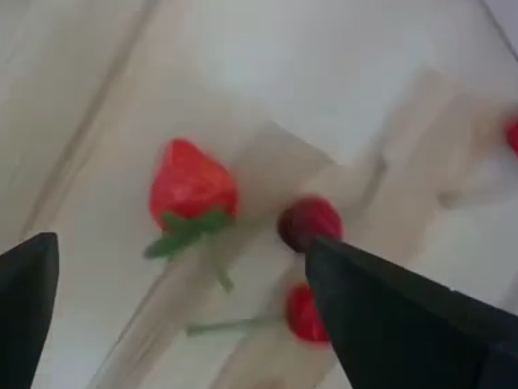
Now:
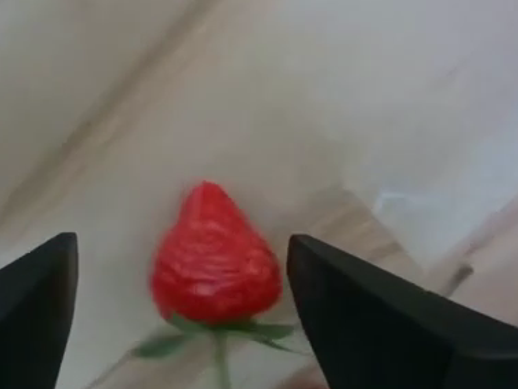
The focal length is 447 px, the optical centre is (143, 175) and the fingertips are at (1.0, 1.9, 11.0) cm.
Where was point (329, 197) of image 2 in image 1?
[262, 131]
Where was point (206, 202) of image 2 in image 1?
[177, 151]
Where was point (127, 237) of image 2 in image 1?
[128, 185]
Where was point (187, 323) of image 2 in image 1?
[176, 221]
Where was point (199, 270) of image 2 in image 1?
[179, 192]
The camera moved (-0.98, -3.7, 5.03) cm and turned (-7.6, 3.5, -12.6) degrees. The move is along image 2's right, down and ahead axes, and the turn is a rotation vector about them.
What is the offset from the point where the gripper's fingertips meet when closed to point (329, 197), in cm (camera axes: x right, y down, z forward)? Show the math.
In image 1: (262, 131)
Lens distortion: small
With the camera's turn undone = (262, 131) rotated by (7.6, -3.5, 12.6) degrees = (248, 96)
Shift in y = 96 − 197 = -101 px
Pixels from centre = 96 − 175 = -79 px
Depth = (focal length × move down − pixels from centre × move ahead) / shift = (447 × (-3.7) − (-79) × 5.03) / (-101) = (-1653.9 − (-397.37)) / (-101) = -1256.53 / (-101) = 12.4 cm
Right of the camera = (x − centre x) × depth / focal length = (329 − 143) × 12.4 / 447 = 5.2 cm
Down from the camera = (y − centre y) × depth / focal length = (197 − 175) × 12.4 / 447 = 0.6 cm
Offset = (right, down, depth) − fingertips = (5.2, 0.6, 12.4) − (1.0, 1.9, 11.0) = (4.2, -1.3, 1.4) cm
Between the fingers? no
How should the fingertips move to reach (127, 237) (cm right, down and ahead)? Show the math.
In image 1: (128, 185)
Lens distortion: small
With the camera's turn undone = (128, 185) rotated by (7.6, -3.5, 12.6) degrees = (105, 119)
Shift in y = 119 − 237 = -118 px
Pixels from centre = 119 − 175 = -56 px
Depth = (focal length × move down − pixels from centre × move ahead) / shift = (447 × (-3.7) − (-56) × 5.03) / (-118) = (-1653.9 − (-281.68)) / (-118) = -1372.22 / (-118) = 11.6 cm
Right of the camera = (x − centre x) × depth / focal length = (127 − 143) × 11.6 / 447 = -0.4 cm
Down from the camera = (y − centre y) × depth / focal length = (237 − 175) × 11.6 / 447 = 1.6 cm
Offset = (right, down, depth) − fingertips = (-0.4, 1.6, 11.6) − (1.0, 1.9, 11.0) = (-1.4, -0.3, 0.6) cm
Between the fingers? maybe
